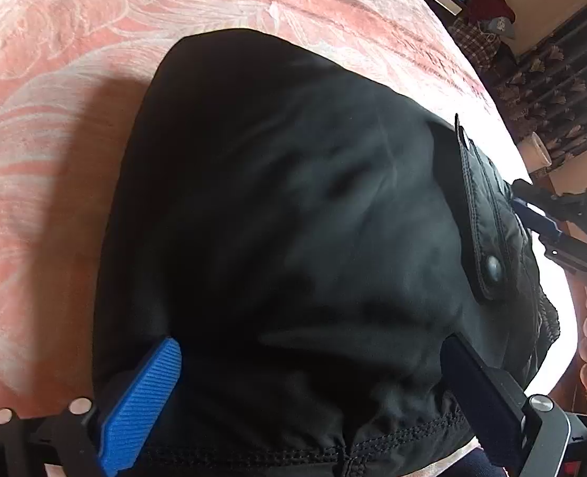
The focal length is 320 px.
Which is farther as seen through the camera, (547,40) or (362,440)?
(547,40)

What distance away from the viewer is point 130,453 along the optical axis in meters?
0.063

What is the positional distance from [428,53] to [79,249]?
2.068 feet

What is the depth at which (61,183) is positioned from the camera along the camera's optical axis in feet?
0.514

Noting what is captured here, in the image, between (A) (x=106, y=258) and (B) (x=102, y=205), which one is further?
(B) (x=102, y=205)

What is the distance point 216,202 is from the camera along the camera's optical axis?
0.122 metres

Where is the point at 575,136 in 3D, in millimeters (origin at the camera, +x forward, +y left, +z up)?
(1440, -1838, 689)

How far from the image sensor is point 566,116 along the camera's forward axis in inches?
58.68

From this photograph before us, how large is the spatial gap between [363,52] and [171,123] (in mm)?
339

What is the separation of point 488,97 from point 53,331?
2.853ft

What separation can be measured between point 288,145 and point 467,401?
123mm

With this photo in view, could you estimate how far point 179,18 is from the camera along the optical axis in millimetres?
256

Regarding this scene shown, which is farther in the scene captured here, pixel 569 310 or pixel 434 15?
pixel 434 15

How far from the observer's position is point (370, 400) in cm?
11.5

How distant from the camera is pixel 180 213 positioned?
11.8cm

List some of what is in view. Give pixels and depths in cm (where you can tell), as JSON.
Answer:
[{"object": "snap button", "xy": [493, 264]}, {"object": "bed", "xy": [22, 138]}, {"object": "folded pants", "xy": [290, 222], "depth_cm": 12.6}]

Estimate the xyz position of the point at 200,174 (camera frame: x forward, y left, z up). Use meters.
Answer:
(0.125, 0.038, 0.026)

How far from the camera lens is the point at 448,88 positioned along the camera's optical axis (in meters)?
0.477
